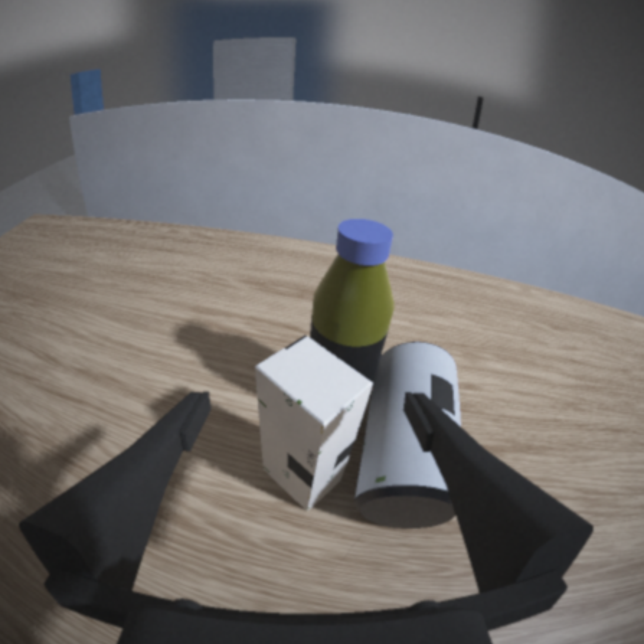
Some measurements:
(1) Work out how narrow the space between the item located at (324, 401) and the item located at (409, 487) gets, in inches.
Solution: 0.4
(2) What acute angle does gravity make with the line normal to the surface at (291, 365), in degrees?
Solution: 0
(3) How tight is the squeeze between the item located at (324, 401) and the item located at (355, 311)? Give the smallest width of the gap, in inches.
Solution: 0.9
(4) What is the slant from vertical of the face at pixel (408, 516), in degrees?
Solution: 0
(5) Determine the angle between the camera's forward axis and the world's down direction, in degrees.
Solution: 50
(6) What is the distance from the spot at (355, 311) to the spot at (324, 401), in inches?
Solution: 2.4
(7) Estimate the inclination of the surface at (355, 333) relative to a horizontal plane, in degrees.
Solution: 90
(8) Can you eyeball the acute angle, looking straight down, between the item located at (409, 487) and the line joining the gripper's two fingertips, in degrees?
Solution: 77
